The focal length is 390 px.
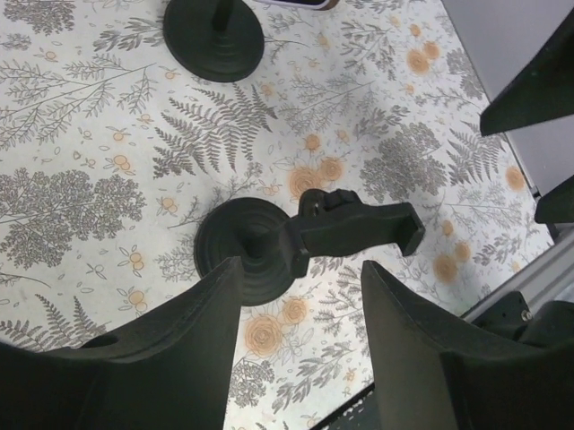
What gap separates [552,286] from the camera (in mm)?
565

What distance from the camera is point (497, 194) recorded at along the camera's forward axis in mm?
563

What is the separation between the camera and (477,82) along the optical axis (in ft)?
1.967

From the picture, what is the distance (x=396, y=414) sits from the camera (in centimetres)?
9.3

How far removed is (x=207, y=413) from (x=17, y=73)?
39.3 centimetres

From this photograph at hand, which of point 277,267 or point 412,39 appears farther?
point 412,39

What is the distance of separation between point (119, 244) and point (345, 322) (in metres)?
0.249

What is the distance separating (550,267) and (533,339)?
25.5 centimetres

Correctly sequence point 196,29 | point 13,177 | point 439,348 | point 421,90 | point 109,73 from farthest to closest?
point 421,90 > point 196,29 > point 109,73 > point 13,177 > point 439,348

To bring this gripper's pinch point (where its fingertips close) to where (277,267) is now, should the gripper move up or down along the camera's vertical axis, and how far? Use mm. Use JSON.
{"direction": "down", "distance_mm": 34}

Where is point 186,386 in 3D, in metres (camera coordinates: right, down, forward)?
(-0.021, 0.036, 0.082)

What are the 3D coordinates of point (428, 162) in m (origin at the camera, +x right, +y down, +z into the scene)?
(0.197, -0.073, 0.526)

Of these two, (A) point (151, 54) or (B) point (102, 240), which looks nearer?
(B) point (102, 240)

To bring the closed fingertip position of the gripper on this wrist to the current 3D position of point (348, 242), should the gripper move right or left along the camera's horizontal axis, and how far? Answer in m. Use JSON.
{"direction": "right", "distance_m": 0.028}

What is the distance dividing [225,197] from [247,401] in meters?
0.205

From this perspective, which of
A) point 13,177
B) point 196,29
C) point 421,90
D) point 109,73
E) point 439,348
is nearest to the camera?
point 439,348

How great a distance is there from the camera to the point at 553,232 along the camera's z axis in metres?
0.613

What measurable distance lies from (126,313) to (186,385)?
0.304 metres

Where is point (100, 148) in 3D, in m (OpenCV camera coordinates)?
(-0.176, -0.064, 0.377)

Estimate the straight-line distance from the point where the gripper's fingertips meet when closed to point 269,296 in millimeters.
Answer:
259

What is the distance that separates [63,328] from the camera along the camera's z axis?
33.5cm

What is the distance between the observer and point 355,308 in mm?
438

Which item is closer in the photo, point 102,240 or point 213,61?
point 102,240

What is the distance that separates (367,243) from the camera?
218mm

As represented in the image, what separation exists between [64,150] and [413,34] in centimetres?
49.1

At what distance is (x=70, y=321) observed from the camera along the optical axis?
338 mm

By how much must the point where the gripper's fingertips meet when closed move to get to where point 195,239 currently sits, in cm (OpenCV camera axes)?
(-9.6, 0.4, 23.7)
